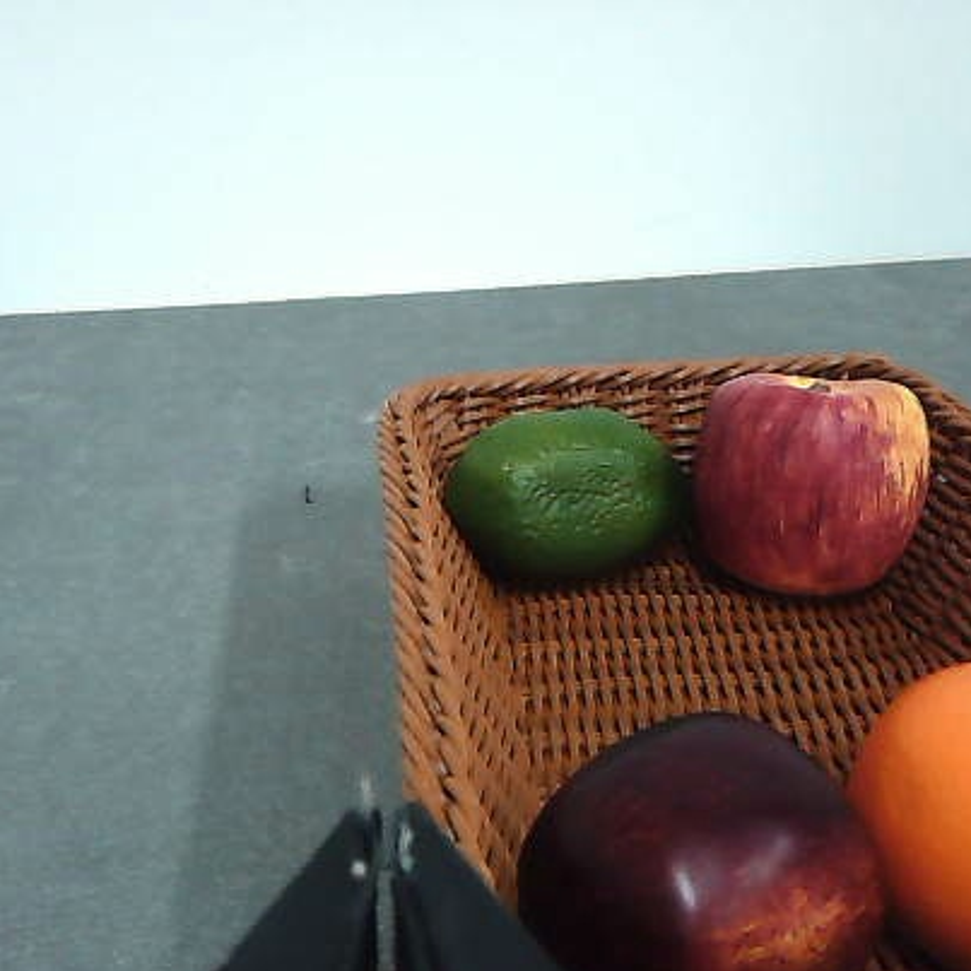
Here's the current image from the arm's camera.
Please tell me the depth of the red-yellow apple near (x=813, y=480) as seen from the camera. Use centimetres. Roughly 33.0 cm.
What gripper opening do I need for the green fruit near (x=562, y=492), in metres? 0.073 m wide.
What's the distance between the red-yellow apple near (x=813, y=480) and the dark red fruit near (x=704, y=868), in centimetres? I'd say 17.1 cm.
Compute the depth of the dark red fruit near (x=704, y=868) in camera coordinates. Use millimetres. The depth is 197 mm.
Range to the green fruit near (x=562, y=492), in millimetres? It's 353 mm away.
